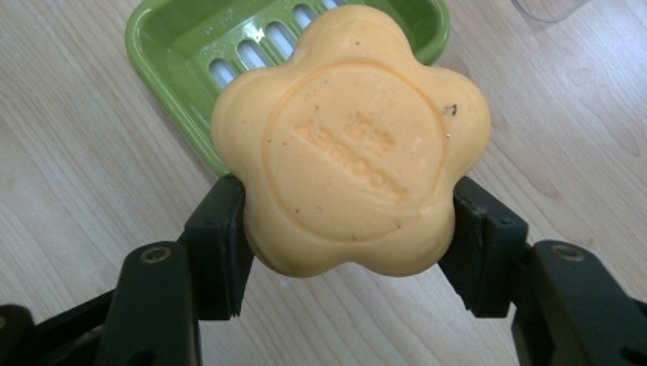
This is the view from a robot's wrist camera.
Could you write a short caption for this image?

A robotic gripper holds a flower-shaped soap bar near a green dish on a wood-grain surface.

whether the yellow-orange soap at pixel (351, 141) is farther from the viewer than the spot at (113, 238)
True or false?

False.

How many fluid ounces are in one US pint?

There are 16 US fluid ounces in one US pint.

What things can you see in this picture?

I can see a flower-shaped orange soap, a green slotted dish, black gripper fingers and a light wood-grain surface.

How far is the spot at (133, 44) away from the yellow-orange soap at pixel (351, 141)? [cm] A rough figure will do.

As the crow flies, the spot at (133, 44) to the yellow-orange soap at pixel (351, 141) is 11 cm.

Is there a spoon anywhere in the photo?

No, there is no spoon in view.

